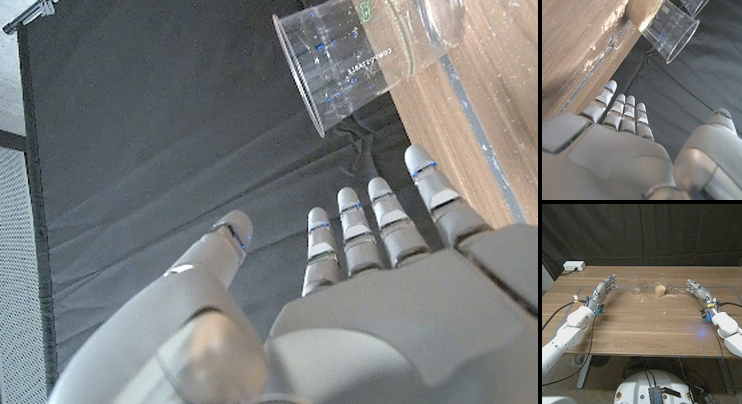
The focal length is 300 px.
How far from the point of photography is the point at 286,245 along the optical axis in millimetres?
543

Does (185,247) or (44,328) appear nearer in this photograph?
(185,247)

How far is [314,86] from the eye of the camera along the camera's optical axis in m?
0.200

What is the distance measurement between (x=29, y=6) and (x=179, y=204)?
806 mm

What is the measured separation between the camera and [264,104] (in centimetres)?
60.7

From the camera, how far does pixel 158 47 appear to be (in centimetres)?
74.7

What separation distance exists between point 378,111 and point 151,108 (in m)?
0.504

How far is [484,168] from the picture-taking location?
235 mm

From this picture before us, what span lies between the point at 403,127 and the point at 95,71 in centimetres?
76.1

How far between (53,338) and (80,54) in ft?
2.084

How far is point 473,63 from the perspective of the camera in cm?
19.2

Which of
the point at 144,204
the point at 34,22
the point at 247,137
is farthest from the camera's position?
the point at 34,22

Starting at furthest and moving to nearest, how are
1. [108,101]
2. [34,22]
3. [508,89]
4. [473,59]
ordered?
1. [34,22]
2. [108,101]
3. [473,59]
4. [508,89]

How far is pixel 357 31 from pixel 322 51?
2.7 cm

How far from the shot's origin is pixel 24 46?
3.121 ft

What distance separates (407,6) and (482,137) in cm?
11.3

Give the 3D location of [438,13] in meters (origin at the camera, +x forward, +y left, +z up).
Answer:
(0.188, -0.118, 0.120)

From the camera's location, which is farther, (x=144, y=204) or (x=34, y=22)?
(x=34, y=22)

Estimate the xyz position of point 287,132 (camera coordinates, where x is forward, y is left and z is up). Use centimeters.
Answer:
(57.7, -4.0, 12.6)

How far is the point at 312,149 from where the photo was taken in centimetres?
55.1

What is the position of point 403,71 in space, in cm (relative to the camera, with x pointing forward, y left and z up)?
(20.4, -10.0, 8.8)

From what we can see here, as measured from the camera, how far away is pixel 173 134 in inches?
26.78
